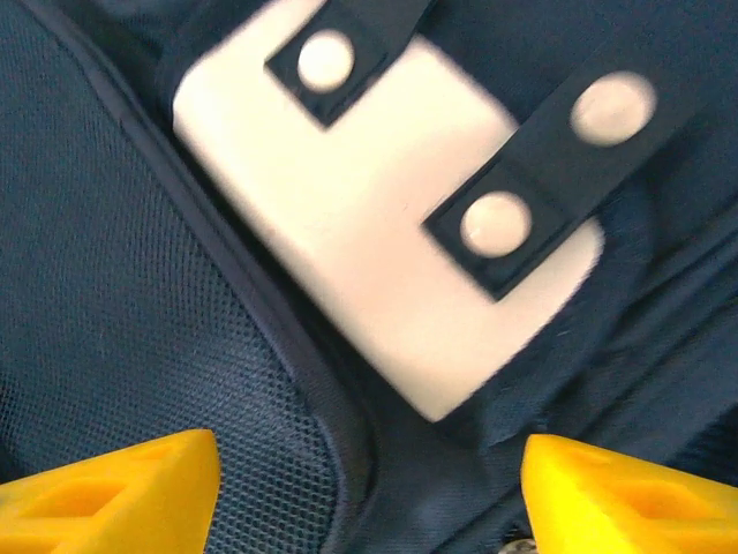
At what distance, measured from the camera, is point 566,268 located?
10.3cm

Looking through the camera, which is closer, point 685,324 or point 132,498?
point 132,498

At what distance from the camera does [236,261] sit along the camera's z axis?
114mm

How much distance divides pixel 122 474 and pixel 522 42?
131 millimetres

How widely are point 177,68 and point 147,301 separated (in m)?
0.067

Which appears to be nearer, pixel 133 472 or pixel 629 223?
pixel 133 472

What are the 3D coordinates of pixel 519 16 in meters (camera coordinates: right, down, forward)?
(0.040, -0.069, 0.118)

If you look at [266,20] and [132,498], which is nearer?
[132,498]

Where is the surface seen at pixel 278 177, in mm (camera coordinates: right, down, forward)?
(-24, -27, 119)

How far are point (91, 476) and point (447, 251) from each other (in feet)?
0.268

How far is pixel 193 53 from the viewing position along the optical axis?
12.7 cm

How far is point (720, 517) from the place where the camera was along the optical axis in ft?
0.198

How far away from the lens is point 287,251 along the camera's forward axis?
11.8cm

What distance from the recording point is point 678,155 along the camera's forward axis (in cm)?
10.6

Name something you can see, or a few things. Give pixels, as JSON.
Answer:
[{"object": "mesh fabric", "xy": [115, 253]}]

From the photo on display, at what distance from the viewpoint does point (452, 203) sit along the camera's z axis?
0.349 ft

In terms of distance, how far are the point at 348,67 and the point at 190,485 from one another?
0.101 metres

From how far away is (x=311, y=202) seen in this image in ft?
0.382
